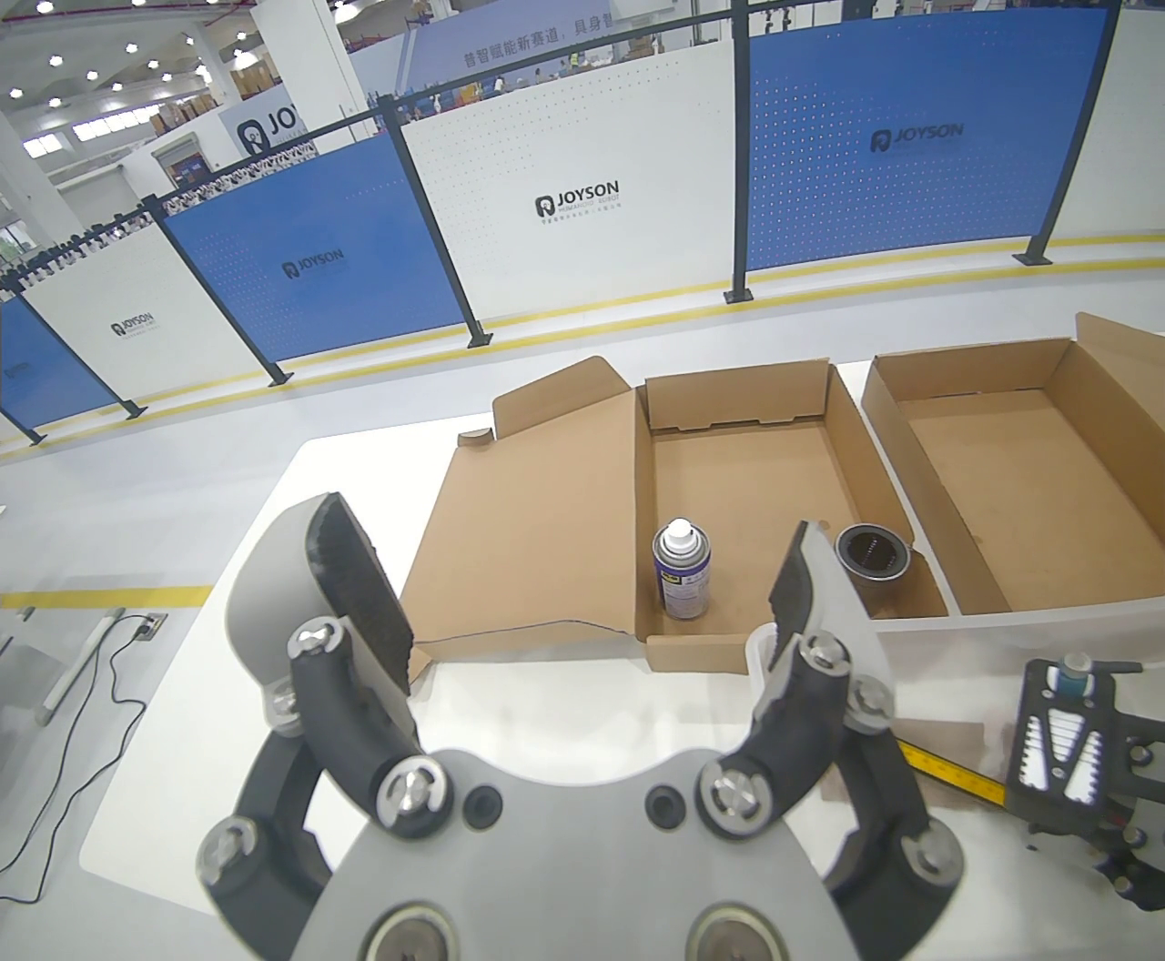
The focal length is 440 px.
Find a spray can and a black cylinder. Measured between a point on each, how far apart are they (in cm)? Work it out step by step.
Spray can: pixel (681, 579), depth ≈ 33.4 cm
Black cylinder: pixel (874, 560), depth ≈ 33.0 cm
Gap across the image ≈ 15.1 cm
Depth gap = 33.4 - 33.0 = 0.4 cm
Distance = √(gap across the image² + depth gap²) = √(15.1² + 0.4²) = 15.1 cm
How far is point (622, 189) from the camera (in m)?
1.988
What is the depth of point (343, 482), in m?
0.633
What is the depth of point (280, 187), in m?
2.032
